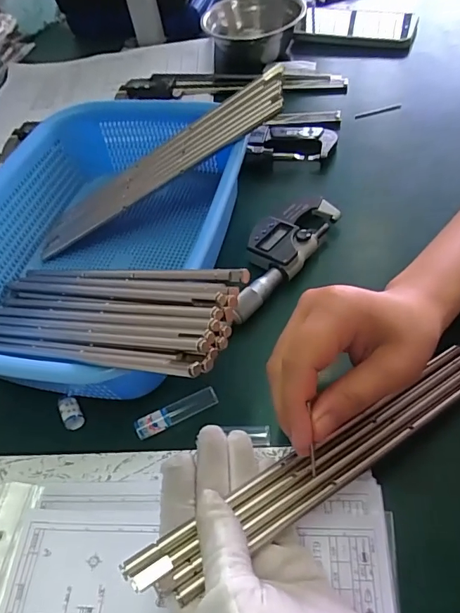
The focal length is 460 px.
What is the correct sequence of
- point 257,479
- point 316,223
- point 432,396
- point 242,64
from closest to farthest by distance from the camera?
point 257,479 < point 432,396 < point 316,223 < point 242,64

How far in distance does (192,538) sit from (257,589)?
1.86 inches

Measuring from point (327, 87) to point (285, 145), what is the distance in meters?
0.12

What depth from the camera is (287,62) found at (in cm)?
57.6

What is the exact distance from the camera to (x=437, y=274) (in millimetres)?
272

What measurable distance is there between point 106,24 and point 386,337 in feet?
2.10

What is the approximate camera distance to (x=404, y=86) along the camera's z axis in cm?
51.3

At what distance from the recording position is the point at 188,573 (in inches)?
8.37

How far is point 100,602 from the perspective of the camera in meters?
0.25

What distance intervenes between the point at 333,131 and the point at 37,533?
0.43 meters

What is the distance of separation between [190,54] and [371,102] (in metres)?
0.27

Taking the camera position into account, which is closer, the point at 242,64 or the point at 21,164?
the point at 21,164

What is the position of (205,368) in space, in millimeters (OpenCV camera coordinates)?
(-11, 30, 216)

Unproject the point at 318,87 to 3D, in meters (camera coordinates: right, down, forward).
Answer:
(0.103, -0.247, 0.531)

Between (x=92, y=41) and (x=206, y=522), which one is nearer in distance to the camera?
(x=206, y=522)

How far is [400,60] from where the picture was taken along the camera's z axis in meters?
0.55

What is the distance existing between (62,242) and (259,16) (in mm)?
419

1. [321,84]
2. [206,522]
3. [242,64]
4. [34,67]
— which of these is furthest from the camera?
[34,67]

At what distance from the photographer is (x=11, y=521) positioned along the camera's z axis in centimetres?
27.7

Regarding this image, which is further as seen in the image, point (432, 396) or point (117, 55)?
point (117, 55)

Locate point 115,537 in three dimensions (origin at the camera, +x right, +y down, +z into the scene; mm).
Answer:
(-67, 137, 268)

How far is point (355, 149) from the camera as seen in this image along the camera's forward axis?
1.521 feet

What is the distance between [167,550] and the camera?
219 mm
